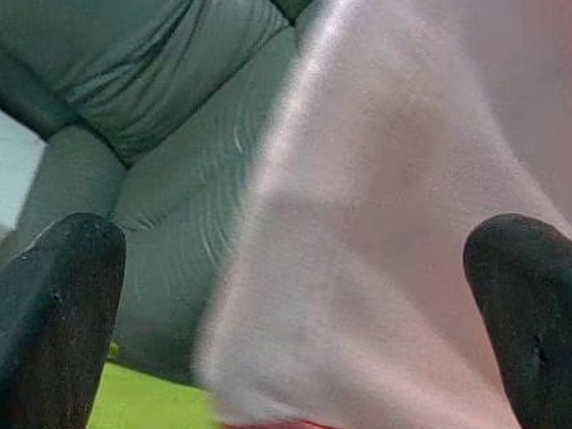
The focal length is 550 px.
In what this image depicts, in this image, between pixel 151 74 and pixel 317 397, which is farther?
pixel 151 74

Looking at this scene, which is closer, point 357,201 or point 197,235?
point 357,201

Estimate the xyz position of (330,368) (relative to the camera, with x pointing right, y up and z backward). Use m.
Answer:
(0.010, -0.034, -0.119)

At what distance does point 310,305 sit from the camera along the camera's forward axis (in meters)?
0.113

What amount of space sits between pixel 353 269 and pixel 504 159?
0.154 feet

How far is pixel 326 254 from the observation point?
11.2 cm

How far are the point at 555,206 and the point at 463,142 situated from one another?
3.9 cm

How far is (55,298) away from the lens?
0.227 feet

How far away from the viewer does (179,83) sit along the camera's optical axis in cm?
108.1

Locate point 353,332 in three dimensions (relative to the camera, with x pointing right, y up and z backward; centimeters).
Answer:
(1.5, -2.6, -12.1)

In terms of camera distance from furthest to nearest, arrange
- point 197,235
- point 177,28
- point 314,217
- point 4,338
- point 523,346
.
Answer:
point 177,28 > point 197,235 > point 314,217 > point 523,346 > point 4,338

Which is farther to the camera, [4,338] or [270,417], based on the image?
[270,417]

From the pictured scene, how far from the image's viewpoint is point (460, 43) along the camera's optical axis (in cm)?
11.5

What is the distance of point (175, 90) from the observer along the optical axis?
1084 millimetres

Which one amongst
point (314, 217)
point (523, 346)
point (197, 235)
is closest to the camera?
point (523, 346)

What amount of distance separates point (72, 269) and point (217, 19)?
3.487ft

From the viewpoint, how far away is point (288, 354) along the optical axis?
4.49 inches

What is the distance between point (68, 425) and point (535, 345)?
0.068 meters

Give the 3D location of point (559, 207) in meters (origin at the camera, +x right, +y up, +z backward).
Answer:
(0.071, 0.002, -0.145)

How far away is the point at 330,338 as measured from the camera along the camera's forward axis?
0.386 feet

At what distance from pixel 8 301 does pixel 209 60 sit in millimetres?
1059

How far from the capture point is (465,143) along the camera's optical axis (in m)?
0.124
